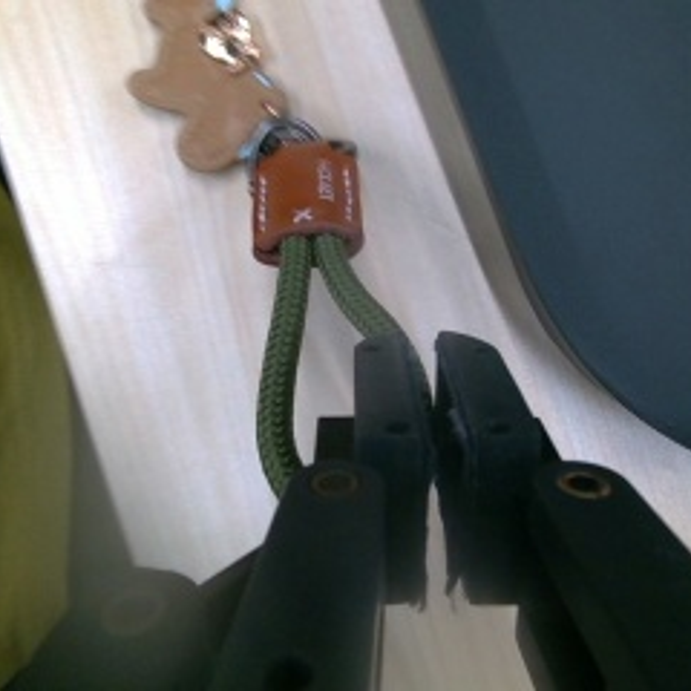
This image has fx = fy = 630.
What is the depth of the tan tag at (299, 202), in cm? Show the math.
Actual span ≈ 2.6 cm
Edge pixels: (253, 206), (359, 197)
Apparent span = √((359 - 253)² + (206 - 197)²) = 106 px
Depth = focal length · actual span / apparent span = 630 · 2.6 / 106 = 15.5 cm
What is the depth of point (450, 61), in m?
0.17
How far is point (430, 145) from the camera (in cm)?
17.8
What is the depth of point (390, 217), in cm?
18.2
